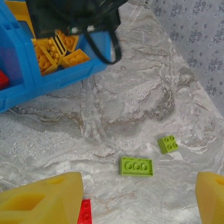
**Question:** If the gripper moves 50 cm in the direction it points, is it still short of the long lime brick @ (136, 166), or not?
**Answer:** No

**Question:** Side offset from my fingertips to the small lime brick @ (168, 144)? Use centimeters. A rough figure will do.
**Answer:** 6 cm right

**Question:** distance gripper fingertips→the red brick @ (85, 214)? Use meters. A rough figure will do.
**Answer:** ~0.23 m

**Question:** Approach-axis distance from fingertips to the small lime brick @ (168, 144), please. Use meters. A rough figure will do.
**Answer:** ~0.27 m

